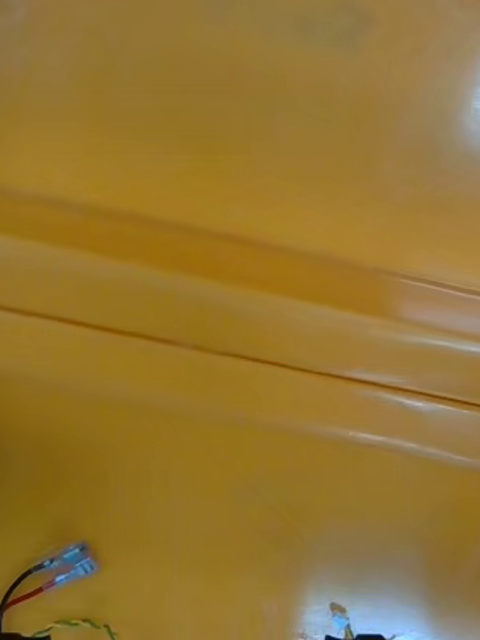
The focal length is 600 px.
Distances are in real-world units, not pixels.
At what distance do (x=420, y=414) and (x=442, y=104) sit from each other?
10.0 cm

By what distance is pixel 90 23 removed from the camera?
17.4 centimetres

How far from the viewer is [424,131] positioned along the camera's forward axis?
0.188m

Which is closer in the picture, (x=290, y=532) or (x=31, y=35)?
(x=31, y=35)

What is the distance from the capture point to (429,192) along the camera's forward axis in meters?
0.192

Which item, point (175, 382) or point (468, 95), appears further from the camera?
point (468, 95)

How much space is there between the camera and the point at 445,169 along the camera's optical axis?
191 millimetres

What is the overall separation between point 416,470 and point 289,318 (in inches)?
4.43

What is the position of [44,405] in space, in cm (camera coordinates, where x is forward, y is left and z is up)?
(20.0, 6.7, -2.9)

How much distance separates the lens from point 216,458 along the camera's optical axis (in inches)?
8.21

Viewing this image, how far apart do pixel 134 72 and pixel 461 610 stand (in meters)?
0.223

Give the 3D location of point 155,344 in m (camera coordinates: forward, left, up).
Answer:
(0.130, 0.018, -0.005)

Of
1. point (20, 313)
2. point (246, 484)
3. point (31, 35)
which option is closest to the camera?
point (20, 313)

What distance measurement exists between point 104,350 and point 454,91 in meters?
0.131

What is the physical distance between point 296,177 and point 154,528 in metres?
0.131

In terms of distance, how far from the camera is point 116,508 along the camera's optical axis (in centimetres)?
21.0

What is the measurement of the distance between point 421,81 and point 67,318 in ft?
0.417

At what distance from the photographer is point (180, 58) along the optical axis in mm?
178

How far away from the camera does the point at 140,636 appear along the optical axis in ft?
0.730

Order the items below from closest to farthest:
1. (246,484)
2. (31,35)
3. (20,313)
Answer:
1. (20,313)
2. (31,35)
3. (246,484)

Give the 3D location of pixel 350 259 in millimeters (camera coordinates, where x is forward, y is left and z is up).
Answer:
(195, -34, 19)

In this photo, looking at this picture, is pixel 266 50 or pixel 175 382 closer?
pixel 175 382

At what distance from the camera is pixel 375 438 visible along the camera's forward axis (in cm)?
13.9
